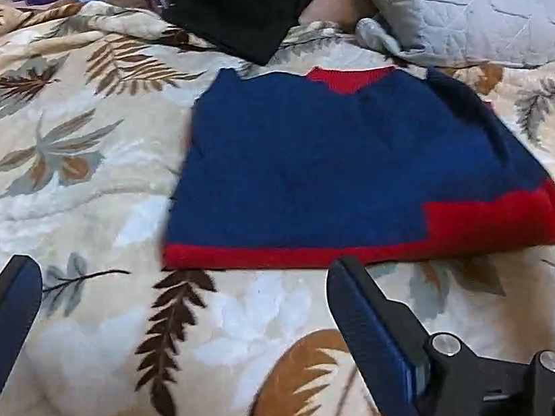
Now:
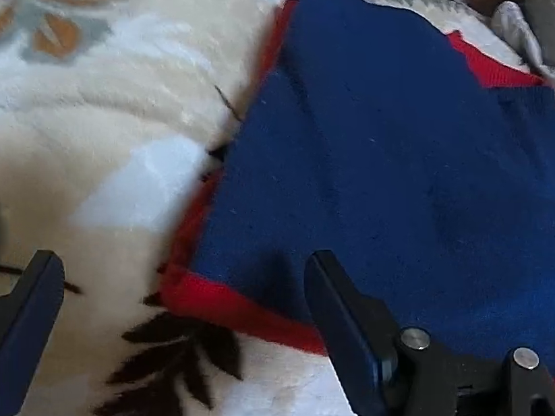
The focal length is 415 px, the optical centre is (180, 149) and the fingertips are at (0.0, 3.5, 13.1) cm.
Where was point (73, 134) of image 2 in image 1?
[102, 211]
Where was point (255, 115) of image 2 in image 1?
[182, 173]
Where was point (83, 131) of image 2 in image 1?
[106, 208]
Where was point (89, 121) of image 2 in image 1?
[107, 202]
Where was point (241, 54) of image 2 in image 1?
[176, 144]
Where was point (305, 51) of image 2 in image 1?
[203, 131]
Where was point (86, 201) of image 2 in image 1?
[118, 236]
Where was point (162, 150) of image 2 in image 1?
[146, 204]
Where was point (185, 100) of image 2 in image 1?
[150, 178]
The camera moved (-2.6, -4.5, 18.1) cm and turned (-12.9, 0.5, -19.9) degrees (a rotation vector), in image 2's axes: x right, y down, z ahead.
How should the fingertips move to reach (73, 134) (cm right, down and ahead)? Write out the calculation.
Match in image 1: (102, 211)
Lens distortion: small
With the camera's turn undone = (102, 211) rotated by (12.9, -0.5, 19.9) degrees = (98, 88)
Shift in y = 88 - 134 = -46 px
Pixels from centre = 88 - 149 = -61 px
Depth = (focal length * move down - pixels from centre * move ahead) / shift = (415 * (-4.5) - (-61) * 18.1) / (-46) = (-1867.5 - (-1104.1)) / (-46) = -763.4 / (-46) = 16.6 cm
Right of the camera = (x - centre x) * depth / focal length = (73 - 180) * 16.6 / 415 = -4.3 cm
Down from the camera = (y - centre y) * depth / focal length = (134 - 149) * 16.6 / 415 = -0.6 cm
Offset = (right, down, depth) - fingertips = (-4.3, -0.6, 16.6) - (0.0, 3.5, 13.1) = (-4.3, -4.1, 3.5) cm
Between the fingers? no
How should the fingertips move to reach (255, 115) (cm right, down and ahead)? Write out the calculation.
Match in image 1: (182, 173)
Lens distortion: small
With the camera's turn undone = (182, 173) rotated by (12.9, -0.5, 19.9) degrees = (186, 79)
Shift in x = 186 - 255 = -69 px
Pixels from centre = 186 - 180 = 6 px
Depth = (focal length * move right - pixels from centre * move ahead) / shift = (415 * (-2.6) - 6 * 18.1) / (-69) = (-1079 - 108.6) / (-69) = -1187.6 / (-69) = 17.2 cm
Right of the camera = (x - centre x) * depth / focal length = (255 - 180) * 17.2 / 415 = 3.1 cm
Down from the camera = (y - centre y) * depth / focal length = (115 - 149) * 17.2 / 415 = -1.4 cm
Offset = (right, down, depth) - fingertips = (3.1, -1.4, 17.2) - (0.0, 3.5, 13.1) = (3.1, -4.9, 4.1) cm
Between the fingers? no
